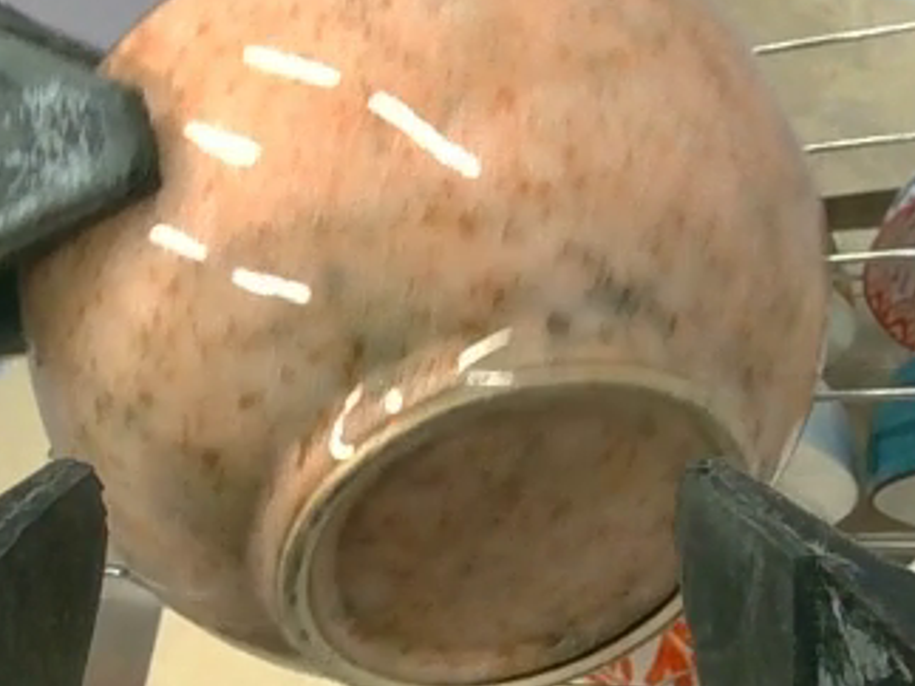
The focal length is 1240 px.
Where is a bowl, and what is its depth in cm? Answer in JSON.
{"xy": [451, 304], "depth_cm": 14.2}
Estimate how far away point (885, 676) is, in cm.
8.7
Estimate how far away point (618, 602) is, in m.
0.17
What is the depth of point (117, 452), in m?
0.16
